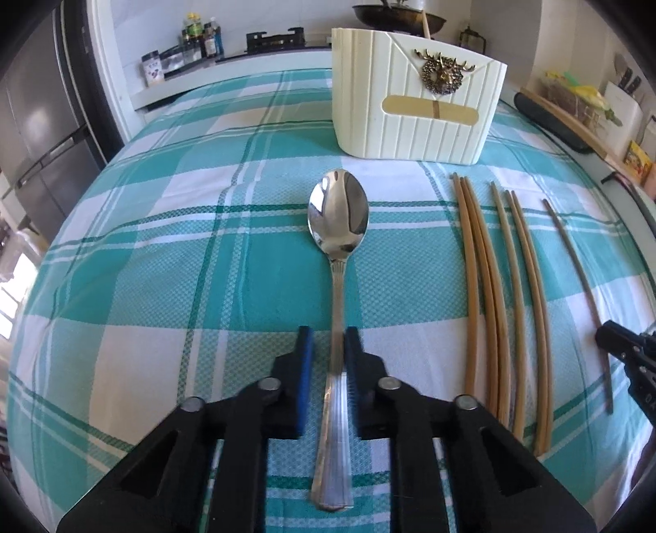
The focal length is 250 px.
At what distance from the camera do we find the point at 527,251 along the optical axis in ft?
0.50

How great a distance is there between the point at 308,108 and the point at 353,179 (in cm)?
22.4

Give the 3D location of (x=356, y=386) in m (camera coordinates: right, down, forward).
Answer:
(0.011, 0.039, 0.080)

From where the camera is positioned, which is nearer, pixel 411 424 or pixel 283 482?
pixel 411 424

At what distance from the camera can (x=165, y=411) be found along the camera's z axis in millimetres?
99

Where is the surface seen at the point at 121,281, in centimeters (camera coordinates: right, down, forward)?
(-15.4, 0.7, 14.5)

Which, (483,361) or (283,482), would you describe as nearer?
(283,482)

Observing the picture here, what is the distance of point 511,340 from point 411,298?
70 millimetres

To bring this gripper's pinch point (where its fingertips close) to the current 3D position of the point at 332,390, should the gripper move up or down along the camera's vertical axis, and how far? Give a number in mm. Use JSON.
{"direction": "down", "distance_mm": 21}

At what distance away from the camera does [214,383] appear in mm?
111

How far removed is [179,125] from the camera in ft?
1.03

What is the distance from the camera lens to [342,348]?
0.392 feet

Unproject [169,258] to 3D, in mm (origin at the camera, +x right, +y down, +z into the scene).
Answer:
(-111, -9, 156)

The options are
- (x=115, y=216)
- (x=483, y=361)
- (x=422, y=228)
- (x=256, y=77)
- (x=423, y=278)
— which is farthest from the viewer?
(x=256, y=77)

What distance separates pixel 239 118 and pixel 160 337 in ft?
1.02

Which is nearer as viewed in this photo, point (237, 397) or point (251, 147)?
point (237, 397)

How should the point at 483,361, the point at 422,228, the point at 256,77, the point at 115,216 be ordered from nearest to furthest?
the point at 483,361, the point at 422,228, the point at 115,216, the point at 256,77

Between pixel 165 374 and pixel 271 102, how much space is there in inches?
15.46

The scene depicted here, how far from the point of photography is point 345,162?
214 millimetres

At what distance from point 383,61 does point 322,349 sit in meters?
0.20

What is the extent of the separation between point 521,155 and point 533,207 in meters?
0.14

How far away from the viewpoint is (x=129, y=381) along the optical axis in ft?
0.35

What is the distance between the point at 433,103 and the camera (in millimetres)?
167

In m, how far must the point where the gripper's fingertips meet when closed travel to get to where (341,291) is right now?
0.03

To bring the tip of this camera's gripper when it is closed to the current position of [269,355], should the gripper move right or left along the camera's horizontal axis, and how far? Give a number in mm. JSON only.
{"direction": "left", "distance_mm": 28}

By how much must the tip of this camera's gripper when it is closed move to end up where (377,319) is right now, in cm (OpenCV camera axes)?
(2.8, -0.9, 0.1)

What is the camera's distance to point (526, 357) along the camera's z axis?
0.11 meters
